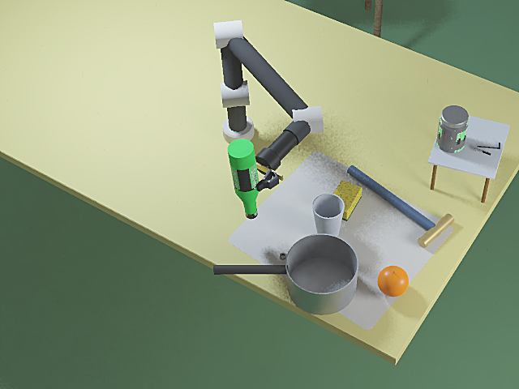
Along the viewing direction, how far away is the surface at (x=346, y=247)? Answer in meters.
2.34
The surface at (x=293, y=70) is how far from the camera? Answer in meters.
2.82
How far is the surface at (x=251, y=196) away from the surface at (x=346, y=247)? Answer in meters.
0.26
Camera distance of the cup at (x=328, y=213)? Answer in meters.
2.45
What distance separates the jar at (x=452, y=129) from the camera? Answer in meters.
2.37
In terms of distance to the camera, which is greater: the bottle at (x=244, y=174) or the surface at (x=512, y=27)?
surface at (x=512, y=27)
